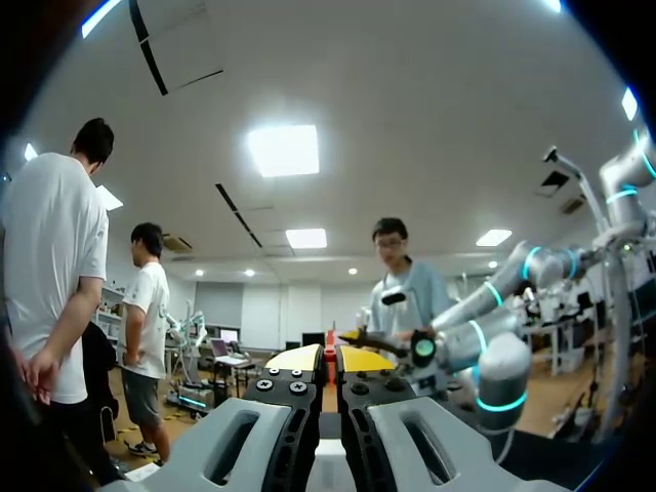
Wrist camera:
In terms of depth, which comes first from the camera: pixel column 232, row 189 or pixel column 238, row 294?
Pixel column 232, row 189
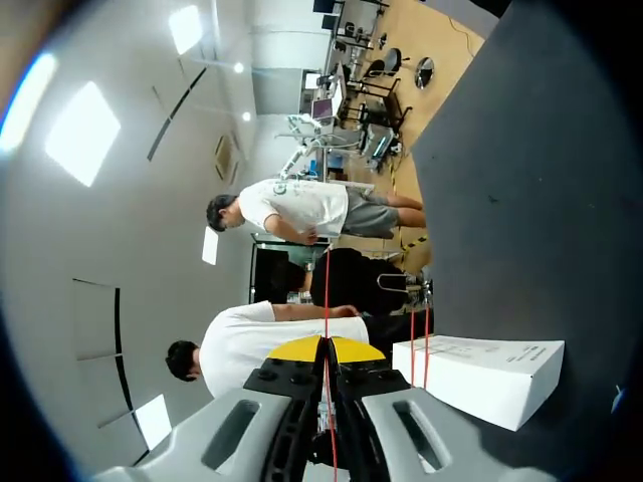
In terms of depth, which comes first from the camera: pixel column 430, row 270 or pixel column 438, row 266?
Pixel column 438, row 266
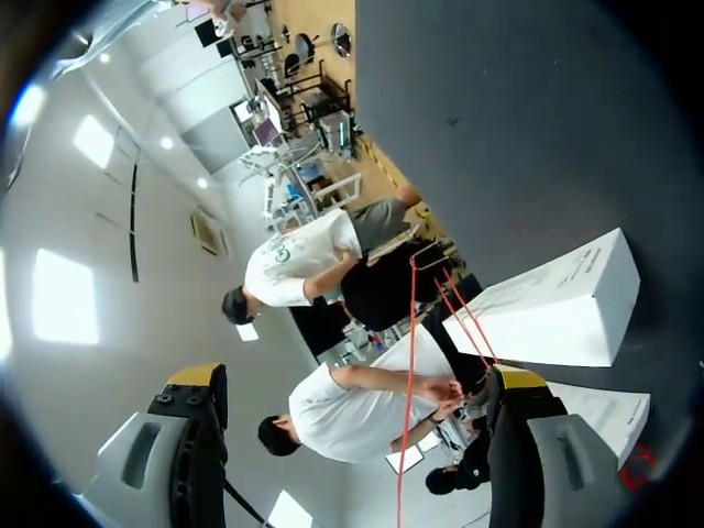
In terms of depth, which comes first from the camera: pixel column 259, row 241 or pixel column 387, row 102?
Pixel column 387, row 102
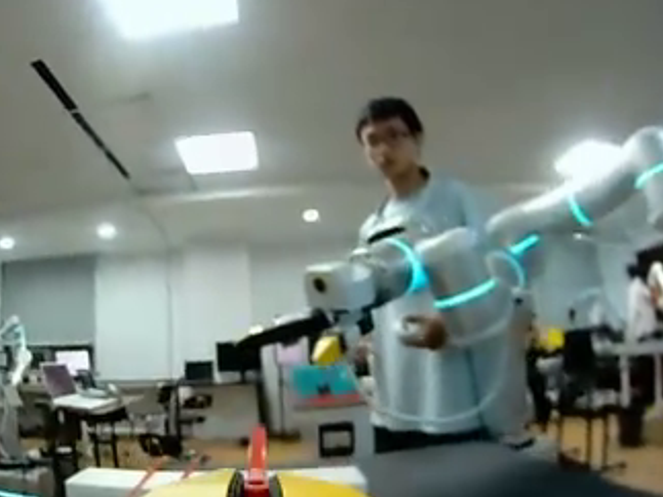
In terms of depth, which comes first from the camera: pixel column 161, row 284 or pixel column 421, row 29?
Pixel column 421, row 29
